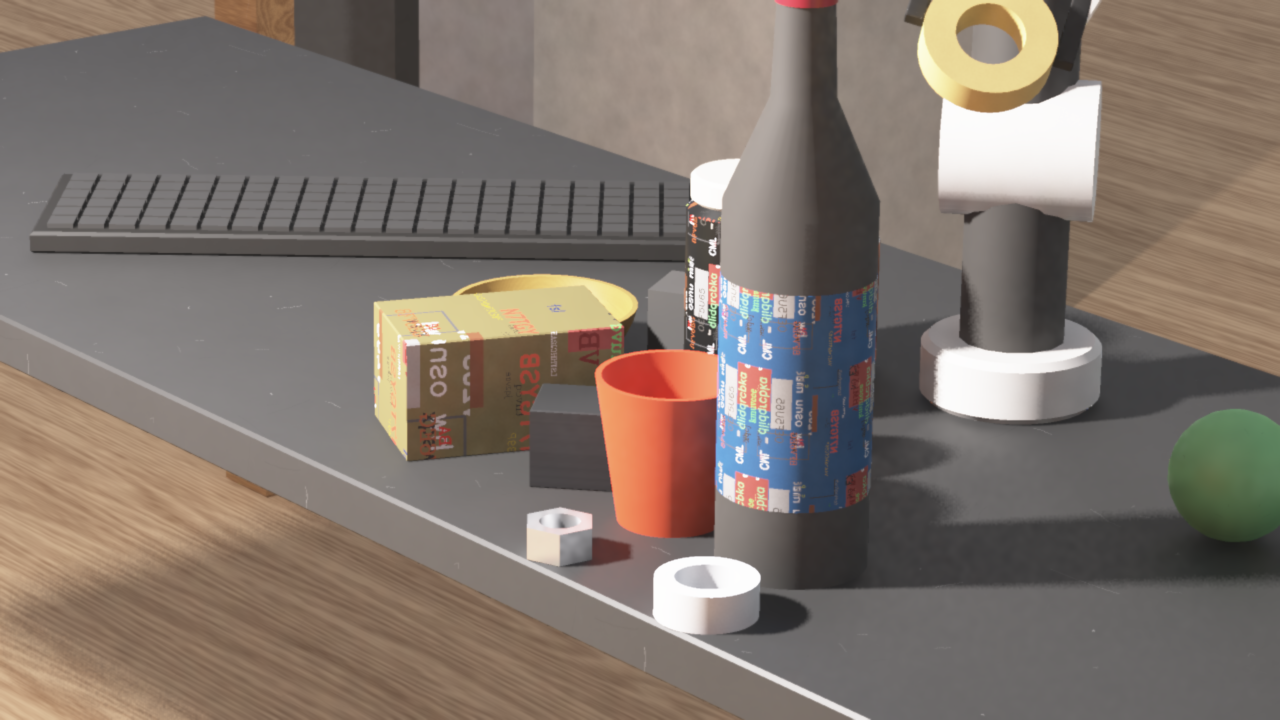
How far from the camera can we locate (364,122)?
2.628 metres

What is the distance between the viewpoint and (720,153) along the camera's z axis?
4277mm

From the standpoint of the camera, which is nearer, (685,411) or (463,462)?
(685,411)

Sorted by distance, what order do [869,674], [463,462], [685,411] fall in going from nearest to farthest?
1. [869,674]
2. [685,411]
3. [463,462]

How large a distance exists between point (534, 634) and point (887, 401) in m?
1.524

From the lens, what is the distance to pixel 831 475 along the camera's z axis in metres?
1.826

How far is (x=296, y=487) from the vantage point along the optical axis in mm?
2016

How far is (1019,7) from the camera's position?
5.646ft

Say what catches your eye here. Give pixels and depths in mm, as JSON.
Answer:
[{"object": "ball", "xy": [1228, 475], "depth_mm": 1871}, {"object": "cube", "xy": [568, 439], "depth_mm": 1956}]

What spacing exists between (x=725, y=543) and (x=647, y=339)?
11.85 inches

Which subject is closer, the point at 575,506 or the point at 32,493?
the point at 575,506

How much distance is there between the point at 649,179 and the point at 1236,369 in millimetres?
497

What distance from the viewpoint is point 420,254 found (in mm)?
2333

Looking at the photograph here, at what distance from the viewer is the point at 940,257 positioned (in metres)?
4.308

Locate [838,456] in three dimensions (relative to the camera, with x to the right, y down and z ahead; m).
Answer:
(0.095, 0.046, 1.825)

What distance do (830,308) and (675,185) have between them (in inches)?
25.41

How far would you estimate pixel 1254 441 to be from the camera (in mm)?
1876

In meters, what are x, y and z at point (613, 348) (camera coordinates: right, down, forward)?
(-0.014, -0.006, 2.015)
